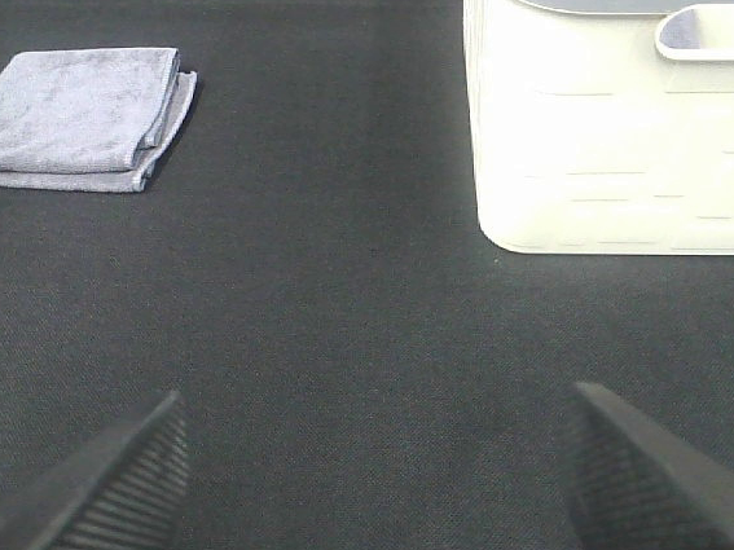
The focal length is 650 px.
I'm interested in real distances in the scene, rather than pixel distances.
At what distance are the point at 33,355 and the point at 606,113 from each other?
0.378m

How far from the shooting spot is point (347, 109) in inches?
22.46

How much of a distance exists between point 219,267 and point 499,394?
0.213 meters

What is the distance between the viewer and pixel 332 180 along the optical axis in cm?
51.5

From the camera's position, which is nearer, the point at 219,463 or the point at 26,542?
the point at 26,542

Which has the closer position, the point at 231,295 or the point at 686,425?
the point at 686,425

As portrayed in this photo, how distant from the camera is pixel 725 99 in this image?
0.336 metres

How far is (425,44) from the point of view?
0.628 m

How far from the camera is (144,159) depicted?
52.5cm

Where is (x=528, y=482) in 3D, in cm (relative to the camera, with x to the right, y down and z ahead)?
(8.9, 11.4, 36.1)

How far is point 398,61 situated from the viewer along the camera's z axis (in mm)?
612

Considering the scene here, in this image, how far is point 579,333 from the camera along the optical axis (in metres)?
0.419

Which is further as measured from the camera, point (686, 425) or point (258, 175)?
point (258, 175)

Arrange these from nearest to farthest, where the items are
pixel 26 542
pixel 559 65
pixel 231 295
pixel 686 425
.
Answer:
1. pixel 26 542
2. pixel 559 65
3. pixel 686 425
4. pixel 231 295

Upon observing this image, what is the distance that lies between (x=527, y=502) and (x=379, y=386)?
0.106 meters

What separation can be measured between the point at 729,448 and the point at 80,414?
0.377m

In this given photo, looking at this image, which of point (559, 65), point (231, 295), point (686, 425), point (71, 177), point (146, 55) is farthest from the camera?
point (146, 55)

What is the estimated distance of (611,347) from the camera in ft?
1.348

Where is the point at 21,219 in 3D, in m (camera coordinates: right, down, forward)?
(-0.264, -0.043, 0.499)

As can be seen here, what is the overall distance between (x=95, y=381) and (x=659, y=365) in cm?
35.1

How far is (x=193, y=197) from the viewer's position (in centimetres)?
50.9

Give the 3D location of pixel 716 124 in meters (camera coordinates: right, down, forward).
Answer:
(0.188, -0.081, 0.351)

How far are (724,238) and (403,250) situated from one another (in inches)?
8.37
